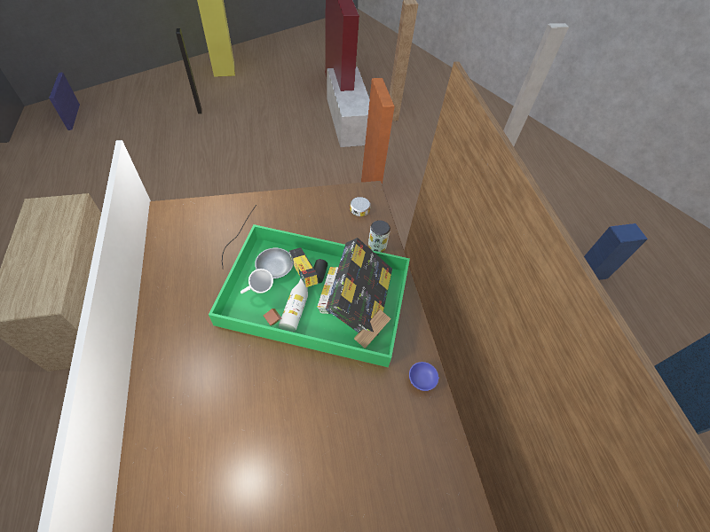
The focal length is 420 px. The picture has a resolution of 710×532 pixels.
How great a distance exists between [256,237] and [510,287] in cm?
94.0

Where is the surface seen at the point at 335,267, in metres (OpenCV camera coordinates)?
(-0.069, 0.005, 1.509)

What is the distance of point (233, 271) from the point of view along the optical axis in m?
1.449

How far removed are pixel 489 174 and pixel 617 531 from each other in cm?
99.5

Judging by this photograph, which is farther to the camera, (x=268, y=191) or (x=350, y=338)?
(x=268, y=191)

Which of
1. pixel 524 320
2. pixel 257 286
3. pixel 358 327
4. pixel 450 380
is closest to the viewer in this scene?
pixel 524 320

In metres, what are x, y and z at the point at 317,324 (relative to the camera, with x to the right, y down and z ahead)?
(-0.129, 0.199, 1.420)

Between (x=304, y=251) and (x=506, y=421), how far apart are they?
0.940 meters

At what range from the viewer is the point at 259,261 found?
1534mm

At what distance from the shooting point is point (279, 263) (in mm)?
1551

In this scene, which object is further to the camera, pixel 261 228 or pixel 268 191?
pixel 268 191

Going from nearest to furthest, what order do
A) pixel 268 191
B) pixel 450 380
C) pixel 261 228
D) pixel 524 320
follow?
pixel 524 320 → pixel 261 228 → pixel 268 191 → pixel 450 380

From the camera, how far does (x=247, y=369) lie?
4.312ft

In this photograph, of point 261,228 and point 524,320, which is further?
point 261,228

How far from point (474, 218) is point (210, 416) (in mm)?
1073

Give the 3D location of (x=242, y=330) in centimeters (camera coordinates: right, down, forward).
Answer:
(-37.1, 21.3, 137.2)

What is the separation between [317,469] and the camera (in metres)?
1.160

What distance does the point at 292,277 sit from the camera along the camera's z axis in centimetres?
152.3

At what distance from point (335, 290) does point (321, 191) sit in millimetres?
622

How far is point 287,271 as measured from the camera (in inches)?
59.87

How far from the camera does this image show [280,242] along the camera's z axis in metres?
1.604

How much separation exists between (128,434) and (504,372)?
1171 millimetres

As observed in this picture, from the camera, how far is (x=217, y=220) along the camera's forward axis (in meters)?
1.664
